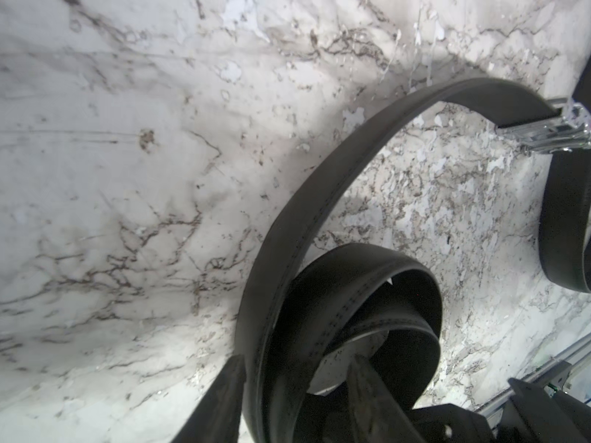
What tool-frame translation puts the tip on the buckle? Use a full sentence.

In gripper coordinates, the offset from the fingertips to the buckle is 8.1 in right, 2.5 in up and 5.2 in forward.

For alignment with the strap seen at (566, 270), what lateral step should the arm take? Use a full sentence.

The arm's lateral step to align the jaws with the strap seen at (566, 270) is 12.0 in right.

if the hand moves 8 in straight ahead, does it still fall short of the strap seen at (566, 270)

no

